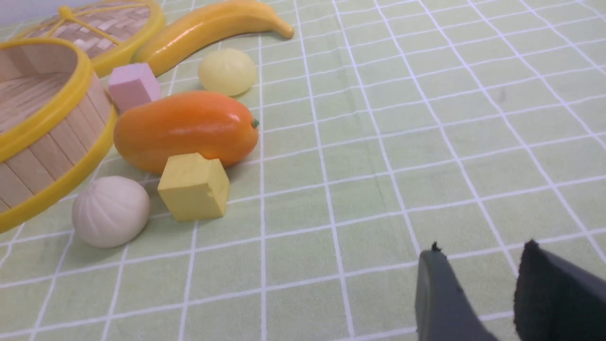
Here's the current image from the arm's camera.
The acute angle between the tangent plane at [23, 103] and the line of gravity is 87°.
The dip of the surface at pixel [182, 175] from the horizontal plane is 1°.
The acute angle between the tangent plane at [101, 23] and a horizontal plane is 10°.
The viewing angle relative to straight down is 47°.
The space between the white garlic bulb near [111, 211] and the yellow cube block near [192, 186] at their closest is 1.6 centimetres.
